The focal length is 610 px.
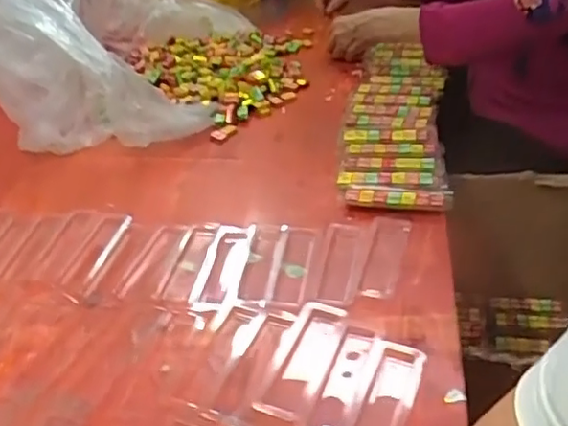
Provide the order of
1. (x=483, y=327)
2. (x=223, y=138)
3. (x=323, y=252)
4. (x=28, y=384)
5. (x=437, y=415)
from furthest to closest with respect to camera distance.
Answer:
(x=483, y=327) → (x=223, y=138) → (x=323, y=252) → (x=28, y=384) → (x=437, y=415)

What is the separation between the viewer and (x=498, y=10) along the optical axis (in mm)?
960

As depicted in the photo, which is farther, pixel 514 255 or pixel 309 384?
pixel 514 255

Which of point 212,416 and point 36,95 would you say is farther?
point 36,95

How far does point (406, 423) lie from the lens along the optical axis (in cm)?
52.5

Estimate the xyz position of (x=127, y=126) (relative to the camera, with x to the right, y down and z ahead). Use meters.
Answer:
(-0.229, -0.126, 0.885)

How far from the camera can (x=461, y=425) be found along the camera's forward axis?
0.520 meters

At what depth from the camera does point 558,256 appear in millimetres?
1021

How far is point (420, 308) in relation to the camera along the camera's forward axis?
62.9 centimetres

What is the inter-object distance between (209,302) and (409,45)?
71.3 cm

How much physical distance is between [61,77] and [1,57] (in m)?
0.093

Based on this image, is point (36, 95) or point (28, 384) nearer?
point (28, 384)

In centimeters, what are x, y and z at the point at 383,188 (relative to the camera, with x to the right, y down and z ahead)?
(12.5, -3.2, 77.6)

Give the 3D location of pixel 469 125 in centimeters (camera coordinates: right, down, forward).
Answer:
(35.2, -16.6, 117.1)

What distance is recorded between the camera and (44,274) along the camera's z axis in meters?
0.801

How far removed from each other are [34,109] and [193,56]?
0.351 meters

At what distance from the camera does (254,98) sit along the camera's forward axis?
1007mm

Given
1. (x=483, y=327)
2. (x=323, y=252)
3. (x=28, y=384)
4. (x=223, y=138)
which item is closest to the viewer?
(x=28, y=384)

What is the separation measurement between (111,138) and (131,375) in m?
0.444

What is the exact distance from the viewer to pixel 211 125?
37.75 inches

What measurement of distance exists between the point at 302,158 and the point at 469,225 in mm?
296

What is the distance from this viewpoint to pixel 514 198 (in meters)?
0.971

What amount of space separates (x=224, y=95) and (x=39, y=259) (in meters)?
0.400
